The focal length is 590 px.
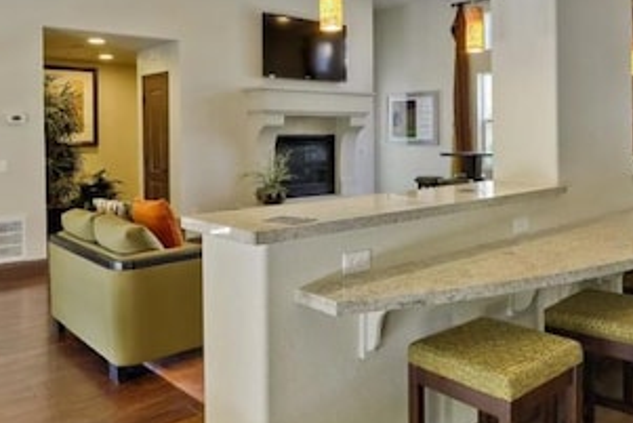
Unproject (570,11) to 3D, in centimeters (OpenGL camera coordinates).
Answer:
(126, 99, -269)

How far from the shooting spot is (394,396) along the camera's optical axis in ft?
7.30

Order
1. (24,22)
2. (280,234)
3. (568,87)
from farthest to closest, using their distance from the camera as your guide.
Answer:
1. (24,22)
2. (568,87)
3. (280,234)

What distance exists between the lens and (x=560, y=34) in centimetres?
265

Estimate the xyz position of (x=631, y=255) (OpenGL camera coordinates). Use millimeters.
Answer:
(1148, -161, -2037)

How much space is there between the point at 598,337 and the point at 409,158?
7901 mm

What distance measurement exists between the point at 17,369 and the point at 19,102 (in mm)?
3203

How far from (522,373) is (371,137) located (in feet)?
25.5

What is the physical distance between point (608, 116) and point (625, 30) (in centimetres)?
54

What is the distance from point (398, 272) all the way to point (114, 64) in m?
8.08

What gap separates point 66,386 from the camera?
3688 millimetres

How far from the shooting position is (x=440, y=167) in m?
9.45

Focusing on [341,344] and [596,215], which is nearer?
[341,344]

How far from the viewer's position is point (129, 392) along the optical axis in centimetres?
355

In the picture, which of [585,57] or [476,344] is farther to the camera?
[585,57]

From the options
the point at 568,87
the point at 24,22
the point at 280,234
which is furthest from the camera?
the point at 24,22

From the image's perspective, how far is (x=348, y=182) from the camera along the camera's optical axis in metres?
9.02

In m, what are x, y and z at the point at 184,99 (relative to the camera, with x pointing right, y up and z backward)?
(-1.53, 1.37, -7.31)

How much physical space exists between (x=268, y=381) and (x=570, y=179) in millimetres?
1799

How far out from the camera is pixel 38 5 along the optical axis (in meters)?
6.19

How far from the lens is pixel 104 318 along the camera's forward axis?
3.72 meters

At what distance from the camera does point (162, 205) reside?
4.17m

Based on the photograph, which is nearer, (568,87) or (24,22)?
(568,87)
